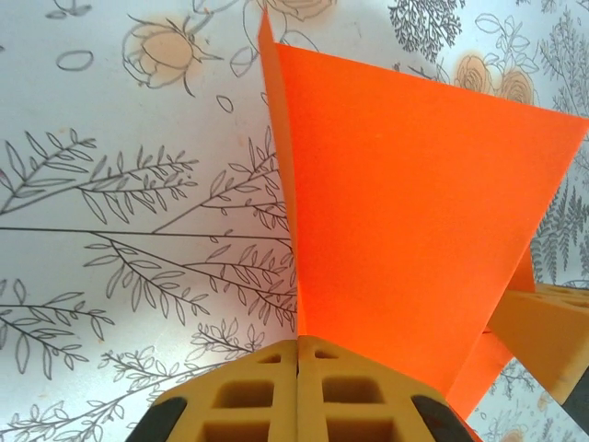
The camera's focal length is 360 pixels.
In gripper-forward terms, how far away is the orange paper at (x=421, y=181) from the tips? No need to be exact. 3 cm
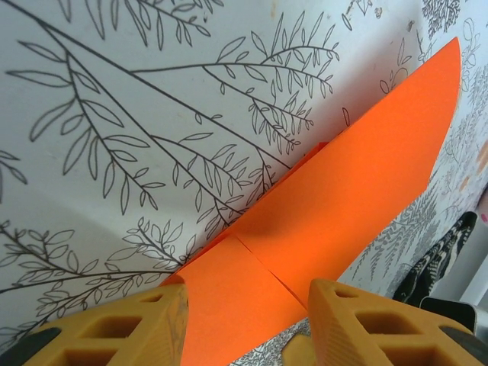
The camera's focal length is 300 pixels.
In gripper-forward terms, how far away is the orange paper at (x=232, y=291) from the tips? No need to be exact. 1 cm
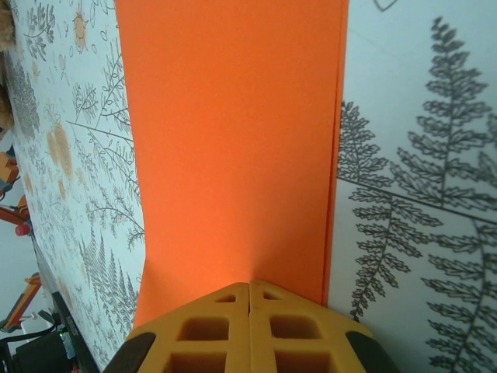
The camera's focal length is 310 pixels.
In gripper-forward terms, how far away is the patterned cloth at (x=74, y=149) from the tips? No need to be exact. 14 cm
